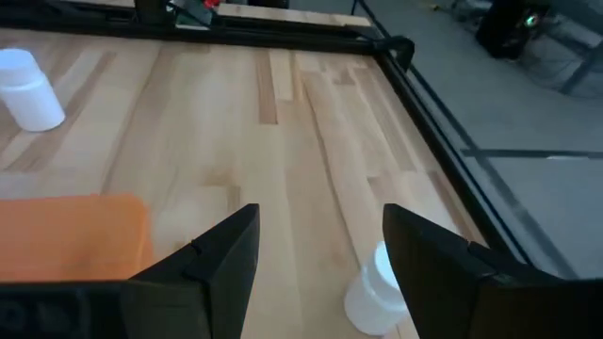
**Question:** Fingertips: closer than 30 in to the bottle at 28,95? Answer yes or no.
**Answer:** yes

